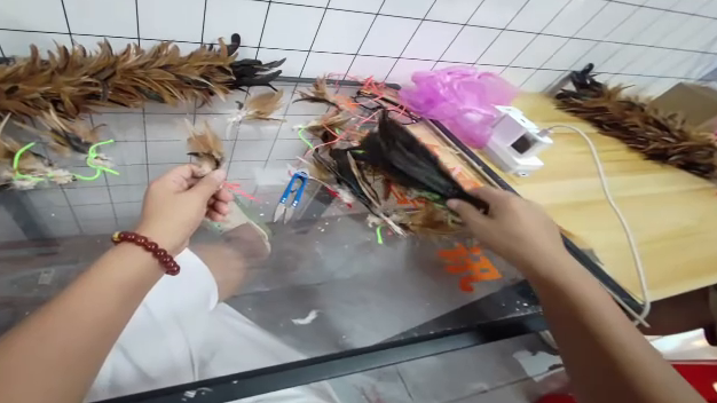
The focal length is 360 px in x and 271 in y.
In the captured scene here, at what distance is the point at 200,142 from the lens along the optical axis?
0.330 metres

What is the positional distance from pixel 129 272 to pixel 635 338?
1.256 feet

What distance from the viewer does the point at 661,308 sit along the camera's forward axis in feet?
3.847

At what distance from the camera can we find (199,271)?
17.76 inches

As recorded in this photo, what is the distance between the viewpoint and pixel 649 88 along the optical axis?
1.264 m

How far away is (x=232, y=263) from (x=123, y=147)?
43.0 cm

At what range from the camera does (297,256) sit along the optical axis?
49.89 inches

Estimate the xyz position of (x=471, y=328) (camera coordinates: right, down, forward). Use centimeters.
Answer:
(9.9, 15.5, 40.9)

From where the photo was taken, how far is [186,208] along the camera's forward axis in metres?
0.296

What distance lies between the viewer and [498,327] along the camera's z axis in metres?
0.415

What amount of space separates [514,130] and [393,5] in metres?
0.347

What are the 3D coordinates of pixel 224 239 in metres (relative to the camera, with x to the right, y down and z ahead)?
(-0.301, 0.115, 0.791)

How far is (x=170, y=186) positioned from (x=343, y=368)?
0.247 metres

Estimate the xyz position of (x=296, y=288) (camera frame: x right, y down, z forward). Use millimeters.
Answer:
(-208, 364, 1214)

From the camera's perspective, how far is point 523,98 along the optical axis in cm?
105.2

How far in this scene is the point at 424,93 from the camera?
0.679 meters

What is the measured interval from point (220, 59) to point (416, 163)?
364 millimetres
